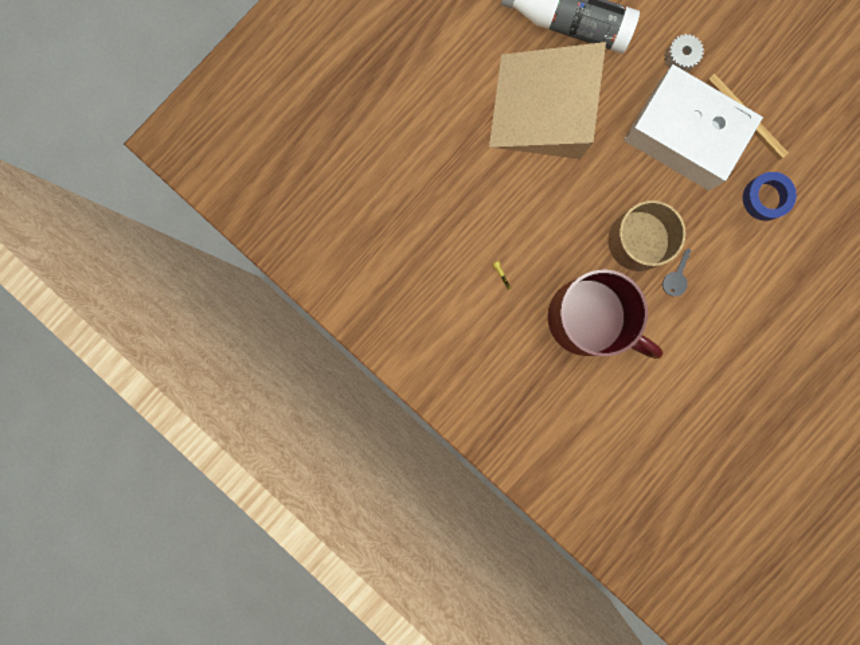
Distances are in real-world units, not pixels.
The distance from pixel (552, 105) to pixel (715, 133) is 17 cm.
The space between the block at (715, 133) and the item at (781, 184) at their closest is 3 cm.
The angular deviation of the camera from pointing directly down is 2 degrees.
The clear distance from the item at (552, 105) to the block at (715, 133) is 5 cm.
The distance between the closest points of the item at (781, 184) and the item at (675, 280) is 8 cm.
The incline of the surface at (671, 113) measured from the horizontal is 0 degrees.
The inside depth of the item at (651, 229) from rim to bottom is 5 cm.
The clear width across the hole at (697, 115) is 1 cm.
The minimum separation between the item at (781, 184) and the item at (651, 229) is 9 cm.
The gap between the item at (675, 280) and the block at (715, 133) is 7 cm.
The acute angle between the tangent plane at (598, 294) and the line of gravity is 90 degrees.
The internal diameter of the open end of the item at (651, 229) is 6 cm.
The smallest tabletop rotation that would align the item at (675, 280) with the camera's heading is 14 degrees.
